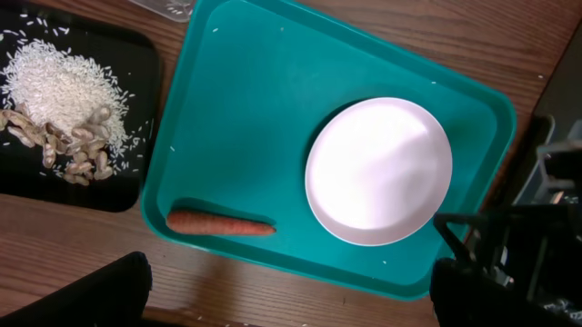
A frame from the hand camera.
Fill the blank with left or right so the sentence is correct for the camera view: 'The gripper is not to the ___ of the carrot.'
left

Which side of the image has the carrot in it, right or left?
left

